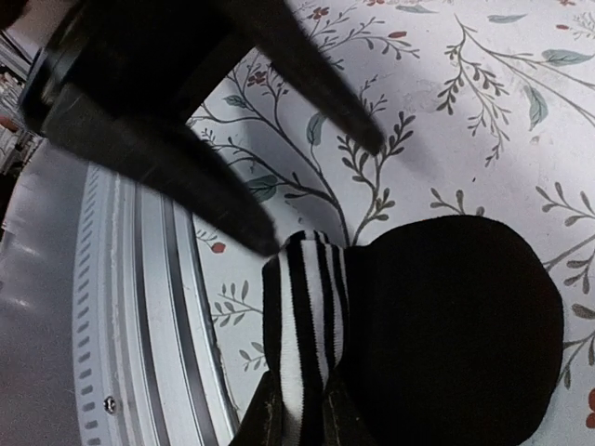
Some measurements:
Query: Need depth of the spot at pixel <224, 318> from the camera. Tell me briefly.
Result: Roughly 12.9 centimeters.
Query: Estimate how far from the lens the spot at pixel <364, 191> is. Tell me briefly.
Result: 12.5 centimeters or so.
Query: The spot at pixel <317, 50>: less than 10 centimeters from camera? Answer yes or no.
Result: yes
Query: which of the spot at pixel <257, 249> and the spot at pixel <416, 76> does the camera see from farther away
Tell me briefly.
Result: I'd go with the spot at pixel <416, 76>.
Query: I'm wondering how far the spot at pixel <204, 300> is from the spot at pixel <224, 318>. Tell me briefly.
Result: Around 1.6 centimeters.
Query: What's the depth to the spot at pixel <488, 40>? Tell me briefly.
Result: Estimated at 12.8 centimeters.
